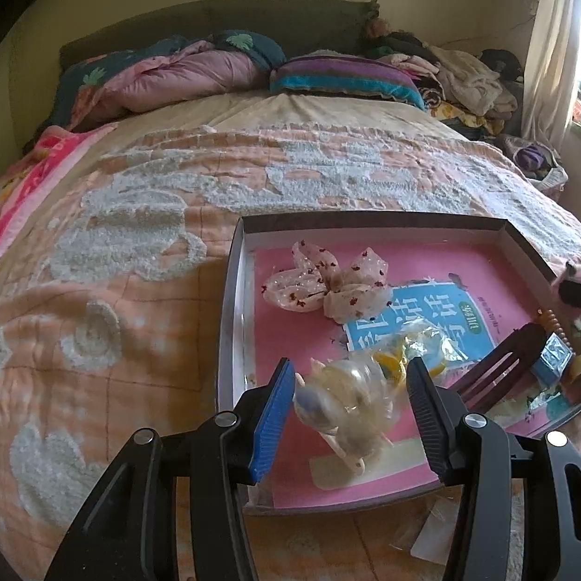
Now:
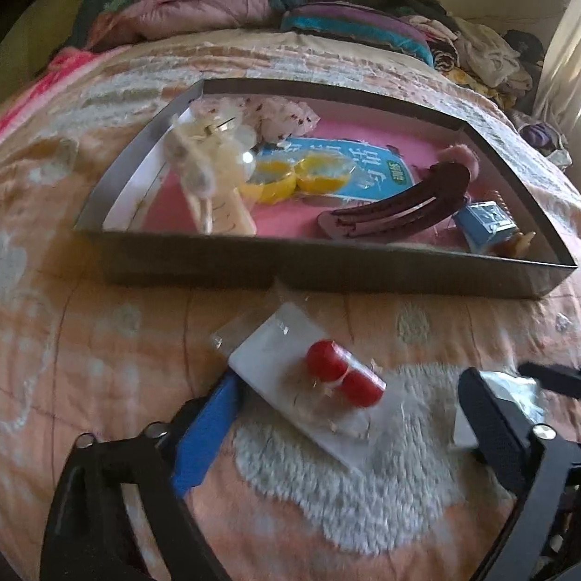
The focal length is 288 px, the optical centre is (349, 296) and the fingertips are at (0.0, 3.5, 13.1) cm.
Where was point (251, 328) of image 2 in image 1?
[418, 525]
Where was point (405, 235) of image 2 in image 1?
[496, 399]
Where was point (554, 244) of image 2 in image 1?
out of view
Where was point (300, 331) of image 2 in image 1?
[453, 516]
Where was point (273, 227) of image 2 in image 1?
[403, 432]
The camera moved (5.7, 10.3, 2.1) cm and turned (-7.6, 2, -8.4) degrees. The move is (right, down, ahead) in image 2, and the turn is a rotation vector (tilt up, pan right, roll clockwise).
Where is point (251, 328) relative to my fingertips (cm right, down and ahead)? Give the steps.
In image 1: (418, 525)
Lens distortion: too large to triangulate
Estimated depth ≈ 12.1 cm
Right of the camera ≈ -4.3 cm
Down from the camera ≈ 1.4 cm
Offset = (right, down, depth) − fingertips = (-4.3, 1.4, 12.1) − (0.0, 3.5, 13.1) = (-4.3, -2.1, -1.0) cm
Would the fingertips close on that exact spot? no
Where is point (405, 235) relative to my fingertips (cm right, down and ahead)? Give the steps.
In image 1: (496, 399)
Lens distortion: too large to triangulate
Estimated depth ≈ 17.2 cm
Right of the camera = (x − centre x) × depth / focal length = (405 − 349) × 17.2 / 288 = 3.3 cm
Down from the camera = (y − centre y) × depth / focal length = (235 − 296) × 17.2 / 288 = -3.6 cm
Offset = (right, down, depth) − fingertips = (3.3, -3.6, 17.2) − (0.0, 3.5, 13.1) = (3.3, -7.1, 4.1) cm
Would the fingertips close on that exact spot? no
